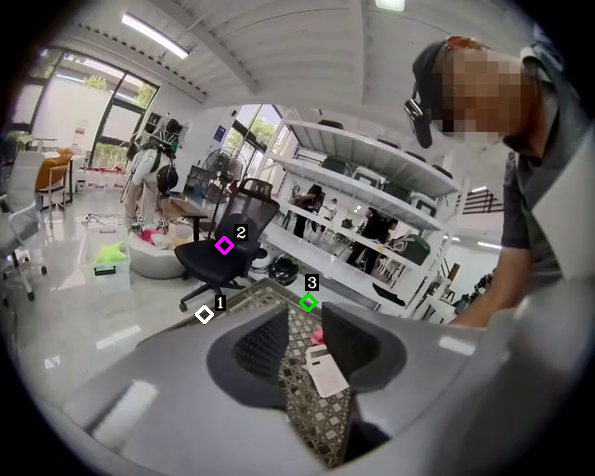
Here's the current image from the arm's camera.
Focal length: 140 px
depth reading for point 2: 47.1 inches.
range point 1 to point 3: 18.0 inches.
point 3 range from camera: 25.6 inches.
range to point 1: 13.7 inches.
